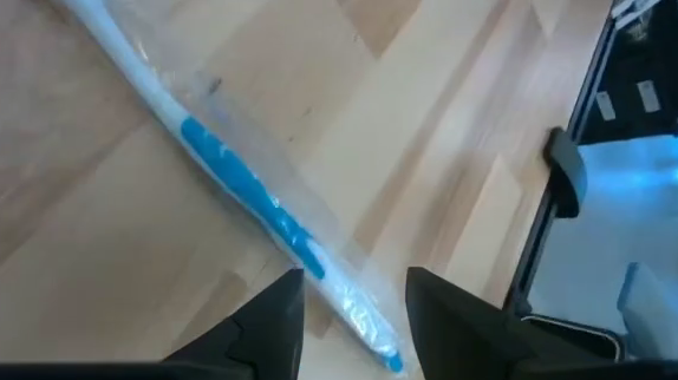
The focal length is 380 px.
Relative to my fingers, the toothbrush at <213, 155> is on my left.
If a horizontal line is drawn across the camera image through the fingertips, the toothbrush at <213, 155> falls above it.
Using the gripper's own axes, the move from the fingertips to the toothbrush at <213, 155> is 1.6 inches to the left, 1.4 inches up and 0.3 inches forward.
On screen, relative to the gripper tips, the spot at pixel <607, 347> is lower.
